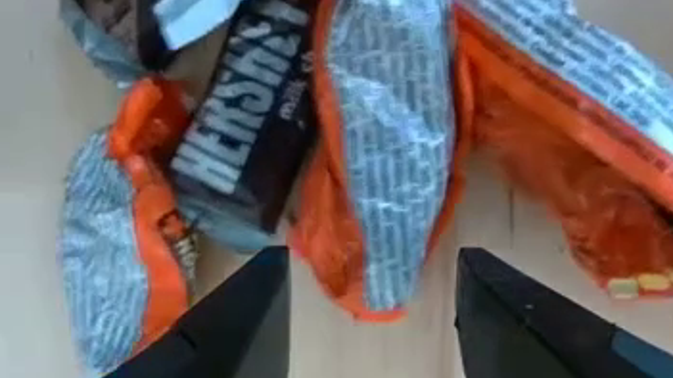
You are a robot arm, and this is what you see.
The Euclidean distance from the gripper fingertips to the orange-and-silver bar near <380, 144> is 2.4 centimeters.
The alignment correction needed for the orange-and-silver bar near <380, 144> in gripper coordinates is 0.1 centimeters to the left and 2.3 centimeters up.
